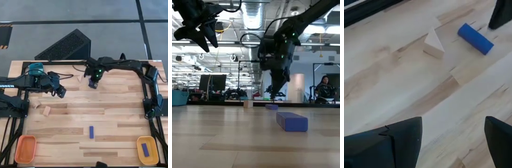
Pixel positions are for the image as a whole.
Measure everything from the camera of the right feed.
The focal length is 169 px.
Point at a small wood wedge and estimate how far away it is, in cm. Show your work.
Pixel: (434, 44)
Edges: (426, 35), (437, 58)
Size in the image = √((437 − 426)² + (58 − 35)²) = 25 px
Actual size ≈ 4.7 cm
Depth = focal length × actual size / size in the image = 169 × 4.7 / 25 = 31.8 cm
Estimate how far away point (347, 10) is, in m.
0.321
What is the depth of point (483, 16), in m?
0.380
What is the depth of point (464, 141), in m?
0.291
